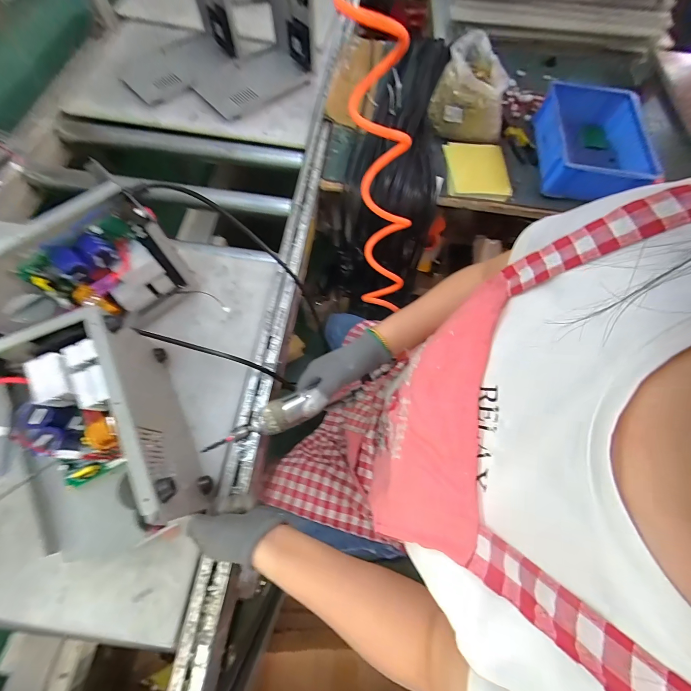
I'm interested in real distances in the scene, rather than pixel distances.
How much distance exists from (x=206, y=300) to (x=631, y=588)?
0.610m

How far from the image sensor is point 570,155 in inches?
32.12

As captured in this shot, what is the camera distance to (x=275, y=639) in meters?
0.665

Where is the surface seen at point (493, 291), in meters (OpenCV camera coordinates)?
(0.134, -0.049, 0.280)

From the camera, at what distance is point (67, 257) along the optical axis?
1.445ft

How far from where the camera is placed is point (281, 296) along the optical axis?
58.0cm

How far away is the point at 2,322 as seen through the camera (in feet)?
1.481

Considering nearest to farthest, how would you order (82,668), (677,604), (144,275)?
(677,604) → (144,275) → (82,668)

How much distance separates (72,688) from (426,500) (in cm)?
76.7

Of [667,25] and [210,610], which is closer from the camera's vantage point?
[210,610]

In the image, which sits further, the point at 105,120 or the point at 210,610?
the point at 105,120

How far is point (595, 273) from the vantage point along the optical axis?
0.213 m

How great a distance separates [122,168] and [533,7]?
1.192 m

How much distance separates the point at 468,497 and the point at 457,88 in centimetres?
81.8

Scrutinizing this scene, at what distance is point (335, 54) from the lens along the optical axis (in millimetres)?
844

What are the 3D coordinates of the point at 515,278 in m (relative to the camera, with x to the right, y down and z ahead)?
(0.143, -0.057, 0.261)

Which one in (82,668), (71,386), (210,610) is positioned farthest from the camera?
(82,668)

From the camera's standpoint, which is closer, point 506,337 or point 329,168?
point 506,337

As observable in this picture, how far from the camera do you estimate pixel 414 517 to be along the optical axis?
9.81 inches

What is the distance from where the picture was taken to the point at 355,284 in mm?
1052

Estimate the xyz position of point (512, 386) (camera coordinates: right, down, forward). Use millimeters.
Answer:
(125, 31, 232)

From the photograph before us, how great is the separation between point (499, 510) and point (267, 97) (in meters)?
0.981

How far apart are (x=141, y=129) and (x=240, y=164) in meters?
0.254
